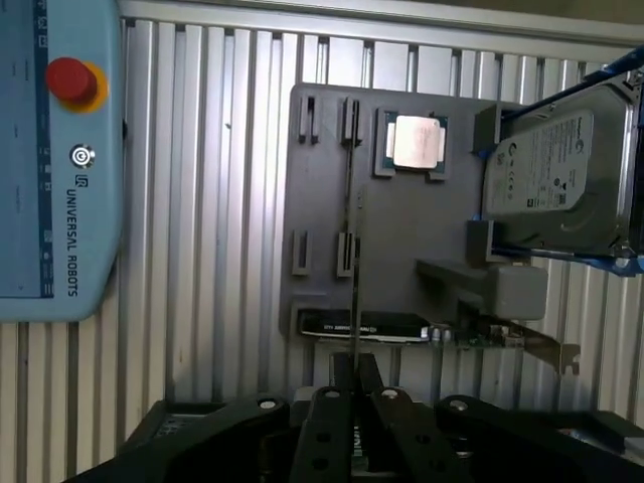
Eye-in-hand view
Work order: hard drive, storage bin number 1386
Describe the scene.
A grey fixture holding computer parts, including a processor and a slim card, sits on a ridged metal surface. A hard drive in a blue-edged holder is on the right, and a light blue Universal Robots teach pendant with a red button is on the left. Dark gripper parts reach in from the bottom edge.
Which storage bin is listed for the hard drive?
The hard drive is listed under storage bin 1386.
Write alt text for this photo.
A robot gripper above a grey fixture of computer parts, with a hard drive and a blue teach pendant on either side.
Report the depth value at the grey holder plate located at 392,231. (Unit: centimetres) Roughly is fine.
approx. 34 cm
